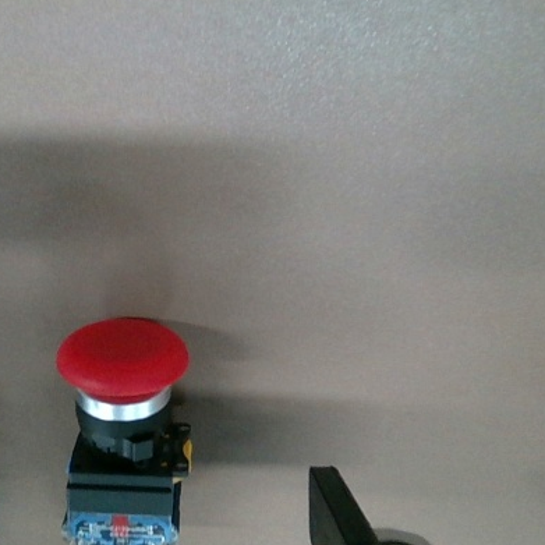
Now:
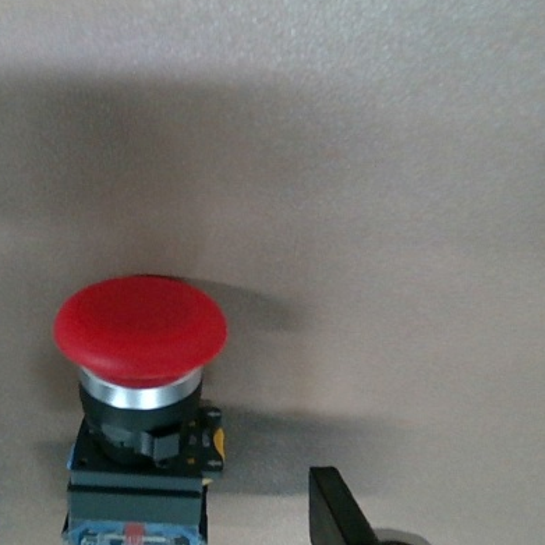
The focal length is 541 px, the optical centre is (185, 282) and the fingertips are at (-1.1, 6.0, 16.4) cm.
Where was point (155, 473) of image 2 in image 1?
[135, 473]
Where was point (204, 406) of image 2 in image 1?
[175, 422]
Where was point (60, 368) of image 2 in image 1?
[61, 392]
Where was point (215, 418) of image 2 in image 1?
[185, 432]
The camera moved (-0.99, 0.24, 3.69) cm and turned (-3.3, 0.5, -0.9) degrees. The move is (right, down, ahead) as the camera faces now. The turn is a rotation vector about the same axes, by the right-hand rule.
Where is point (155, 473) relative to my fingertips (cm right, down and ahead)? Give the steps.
In image 1: (135, 473)
Lens distortion: small
Corrected for the turn = (135, 473) rotated by (3.3, -0.5, 0.9) degrees = (128, 438)
Parallax in y = 438 - 473 = -35 px
Pixels from centre = 438 - 282 = 156 px
Depth = (focal length * move down - pixels from centre * move ahead) / parallax = (541 * 0.24 - 156 * 3.69) / (-35) = (129.84 - 575.64) / (-35) = -445.8 / (-35) = 12.7 cm
Right of the camera = (x - centre x) * depth / focal length = (155 - 185) * 12.7 / 541 = -0.7 cm
Down from the camera = (y - centre y) * depth / focal length = (473 - 282) * 12.7 / 541 = 4.5 cm
From the fingertips = (right, down, depth) - fingertips = (-0.7, 4.5, 12.7) - (-1.1, 6.0, 16.4) = (0.4, -1.5, -3.7) cm
Between the fingers? no
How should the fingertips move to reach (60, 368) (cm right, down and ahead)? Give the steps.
In image 1: (61, 392)
Lens distortion: small
Corrected for the turn = (61, 392) rotated by (3.3, -0.5, 0.9) degrees = (56, 358)
Parallax in y = 358 - 368 = -10 px
Pixels from centre = 358 - 282 = 76 px
Depth = (focal length * move down - pixels from centre * move ahead) / parallax = (541 * 0.24 - 76 * 3.69) / (-10) = (129.84 - 280.44) / (-10) = -150.6 / (-10) = 15.1 cm
Right of the camera = (x - centre x) * depth / focal length = (60 - 185) * 15.1 / 541 = -3.5 cm
Down from the camera = (y - centre y) * depth / focal length = (368 - 282) * 15.1 / 541 = 2.4 cm
From the fingertips = (right, down, depth) - fingertips = (-3.5, 2.4, 15.1) - (-1.1, 6.0, 16.4) = (-2.4, -3.6, -1.3) cm
Between the fingers? no
